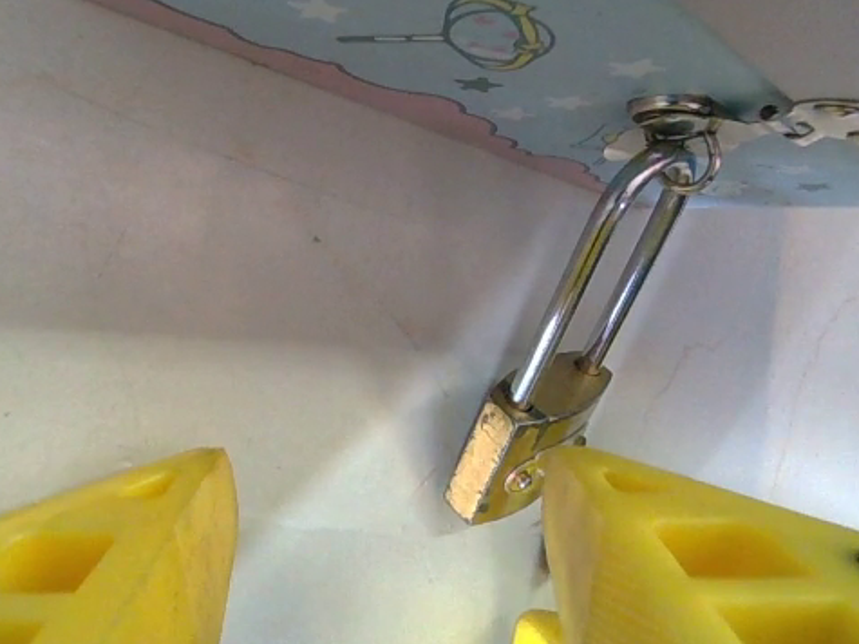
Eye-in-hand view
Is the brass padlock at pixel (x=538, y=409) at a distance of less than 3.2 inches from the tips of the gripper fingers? yes
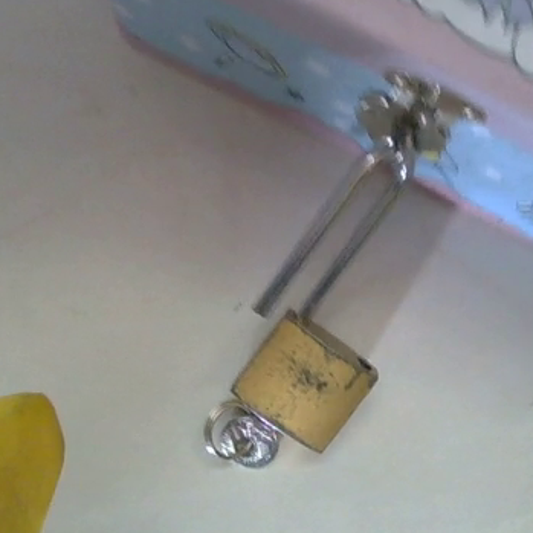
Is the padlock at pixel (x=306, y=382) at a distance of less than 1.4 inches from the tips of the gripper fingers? no
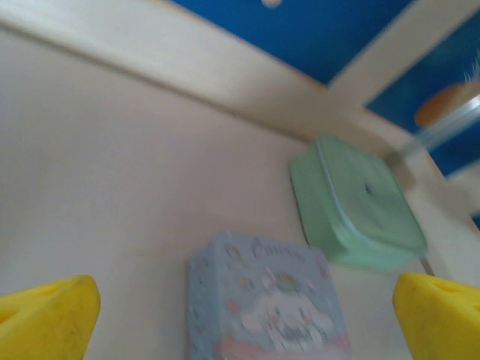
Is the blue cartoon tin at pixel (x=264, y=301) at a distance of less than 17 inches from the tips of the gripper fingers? yes
